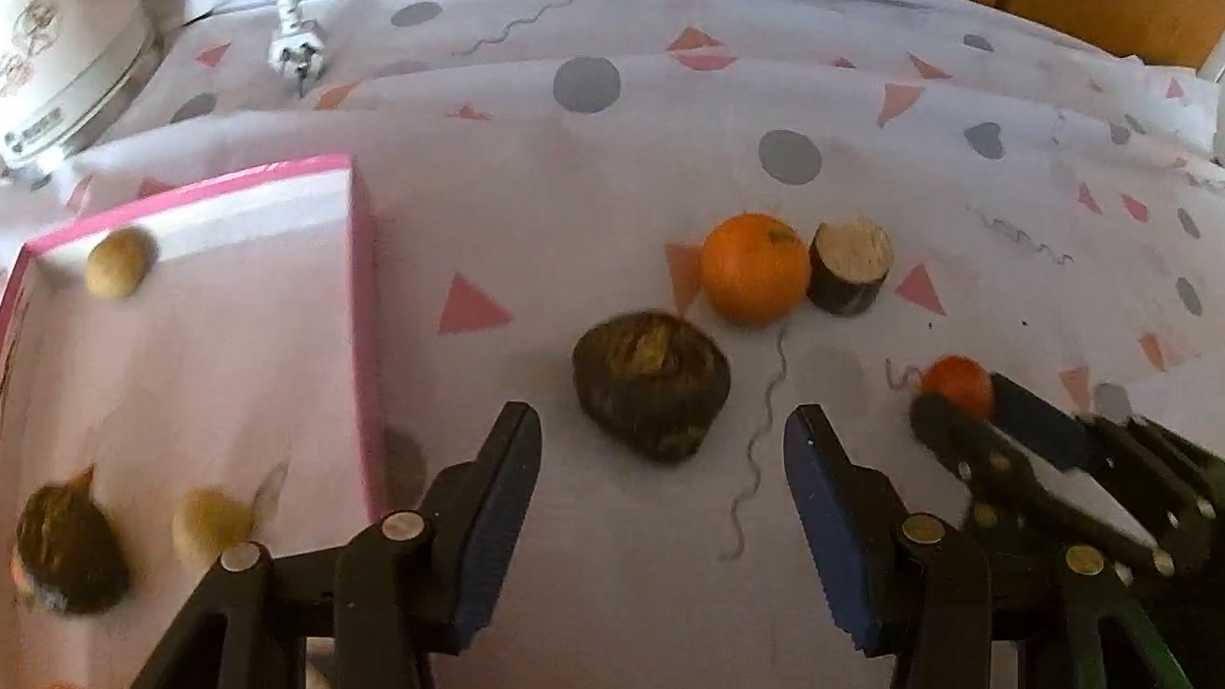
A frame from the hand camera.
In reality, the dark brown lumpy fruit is 1.8 inches wide.
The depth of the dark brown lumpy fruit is 6.3 inches.
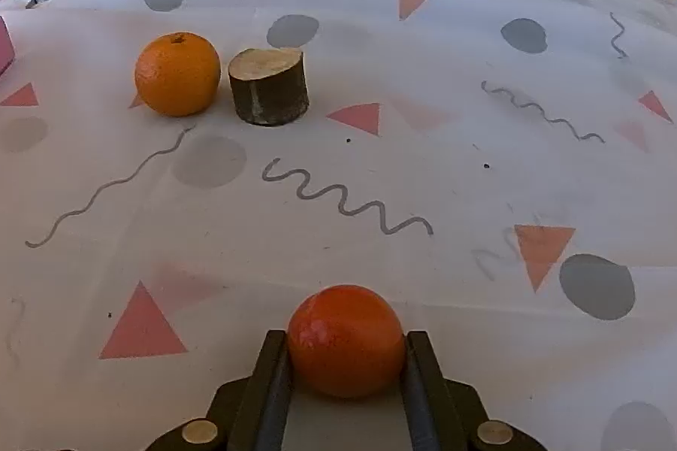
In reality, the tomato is 1.1 inches wide.
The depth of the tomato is 4.1 inches.
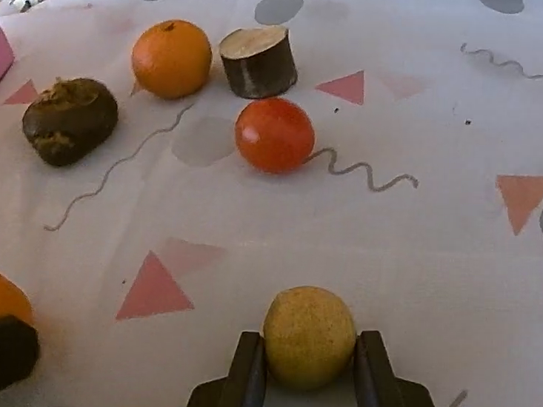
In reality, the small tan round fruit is 0.9 inches wide.
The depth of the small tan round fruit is 4.3 inches.
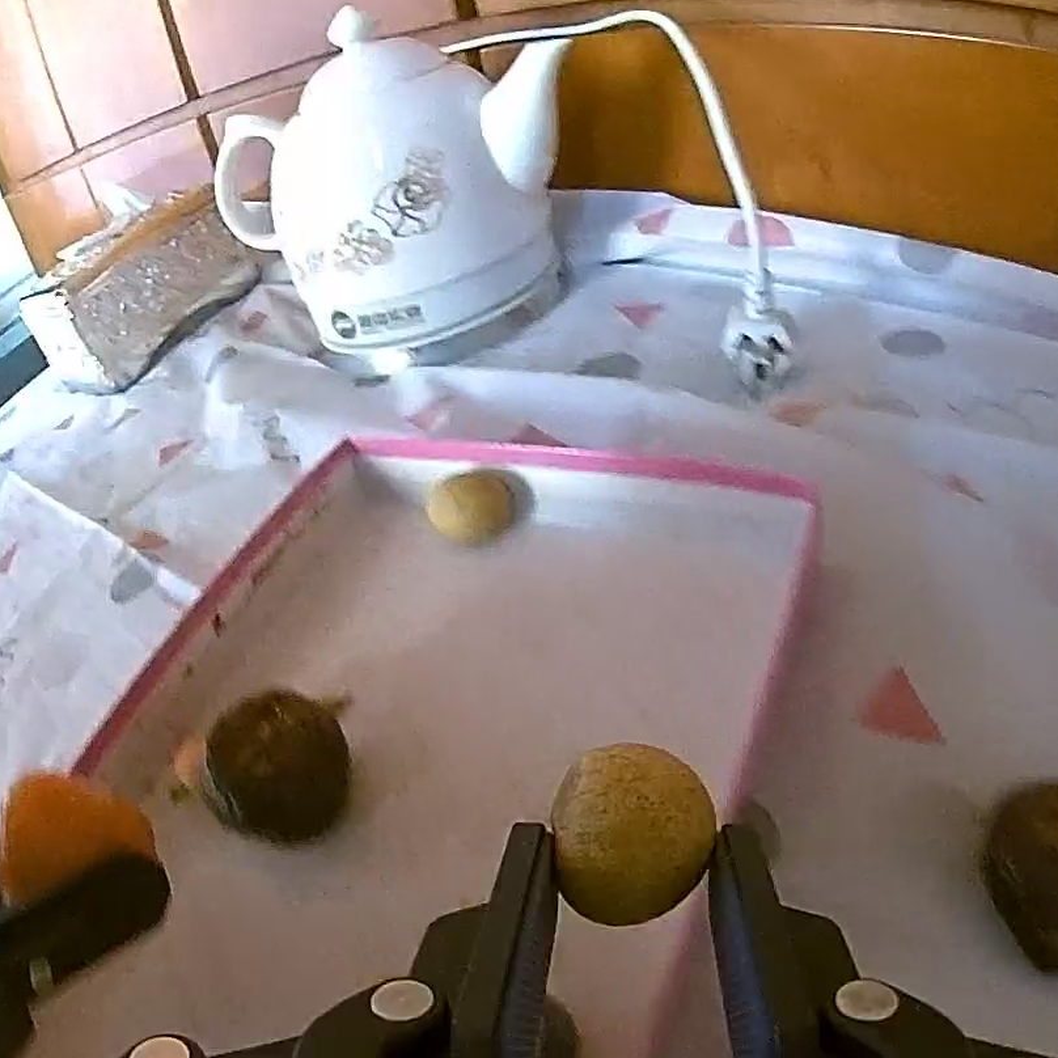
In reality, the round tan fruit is 1.0 inches wide.
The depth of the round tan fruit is 4.3 inches.
